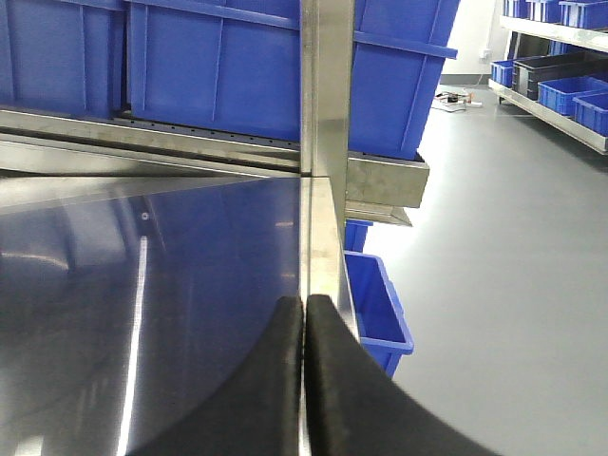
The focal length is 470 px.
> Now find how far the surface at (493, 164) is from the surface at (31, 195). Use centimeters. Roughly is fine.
287cm.
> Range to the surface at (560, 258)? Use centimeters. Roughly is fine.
194cm.
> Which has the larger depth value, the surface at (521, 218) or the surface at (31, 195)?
The surface at (521, 218).
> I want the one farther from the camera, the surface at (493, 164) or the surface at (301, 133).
The surface at (493, 164).
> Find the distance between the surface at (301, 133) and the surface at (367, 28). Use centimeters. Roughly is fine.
18cm.
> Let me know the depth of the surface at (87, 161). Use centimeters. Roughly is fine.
63cm.
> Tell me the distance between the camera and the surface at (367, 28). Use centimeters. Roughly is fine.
65cm.
